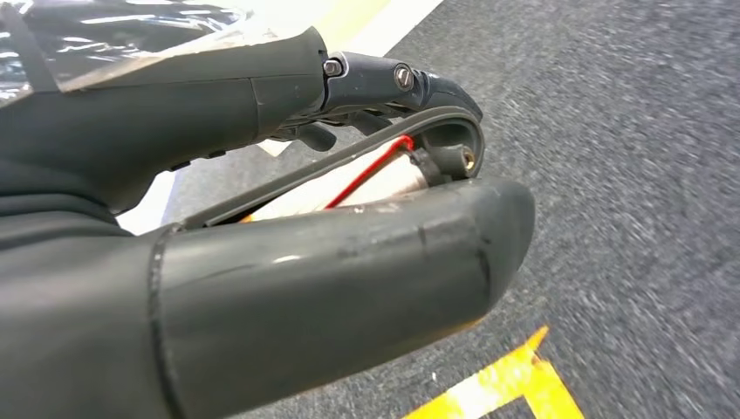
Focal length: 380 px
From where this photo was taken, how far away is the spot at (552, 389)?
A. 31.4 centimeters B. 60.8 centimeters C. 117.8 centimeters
B

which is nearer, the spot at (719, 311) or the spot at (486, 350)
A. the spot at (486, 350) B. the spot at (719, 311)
B

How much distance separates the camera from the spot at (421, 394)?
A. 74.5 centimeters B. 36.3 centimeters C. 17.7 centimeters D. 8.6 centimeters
A

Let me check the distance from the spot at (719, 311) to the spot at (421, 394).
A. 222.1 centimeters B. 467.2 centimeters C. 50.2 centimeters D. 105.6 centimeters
C

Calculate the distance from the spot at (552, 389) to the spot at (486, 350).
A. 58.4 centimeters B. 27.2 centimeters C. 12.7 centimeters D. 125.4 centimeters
C

